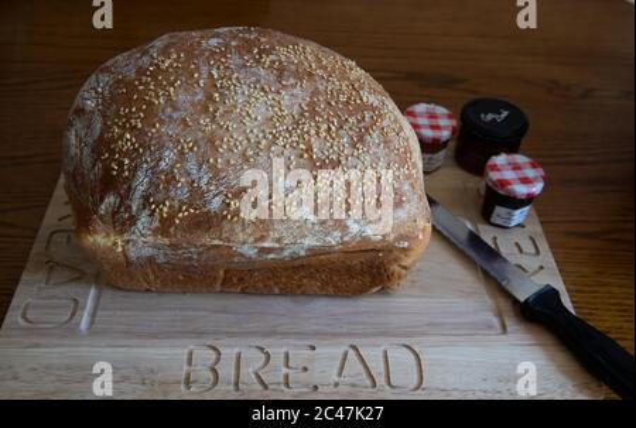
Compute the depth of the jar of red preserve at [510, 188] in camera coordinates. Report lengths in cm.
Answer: 69.3 cm.
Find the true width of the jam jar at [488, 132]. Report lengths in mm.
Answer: 60 mm.
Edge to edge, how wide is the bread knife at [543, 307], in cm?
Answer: 2.5 cm.
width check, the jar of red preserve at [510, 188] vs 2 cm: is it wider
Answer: Yes.
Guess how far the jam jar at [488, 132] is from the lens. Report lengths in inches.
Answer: 29.0 in.
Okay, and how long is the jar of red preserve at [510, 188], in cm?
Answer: 5.2 cm.
